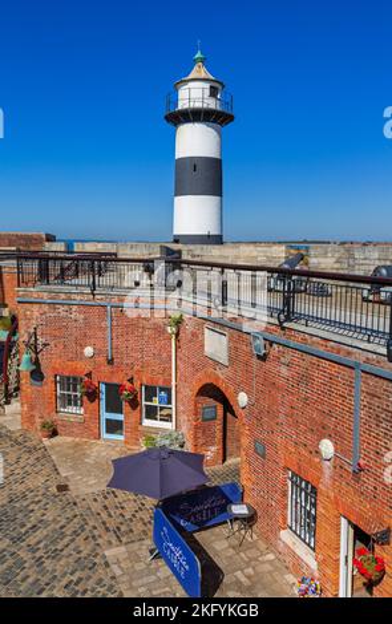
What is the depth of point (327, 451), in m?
7.191
